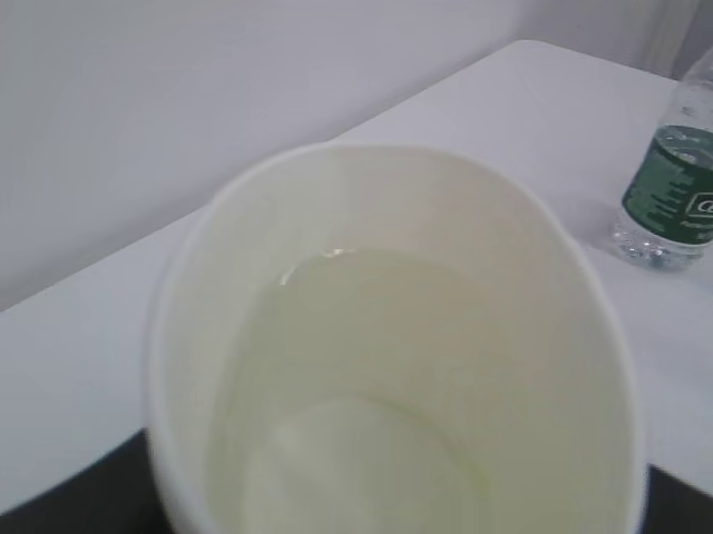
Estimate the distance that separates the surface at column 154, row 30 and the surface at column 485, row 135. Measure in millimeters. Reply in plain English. Roughly 300 millimetres.
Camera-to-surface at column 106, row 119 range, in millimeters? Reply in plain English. Close to 341 millimetres.
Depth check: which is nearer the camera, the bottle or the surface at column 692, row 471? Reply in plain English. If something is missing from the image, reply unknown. That's the surface at column 692, row 471.
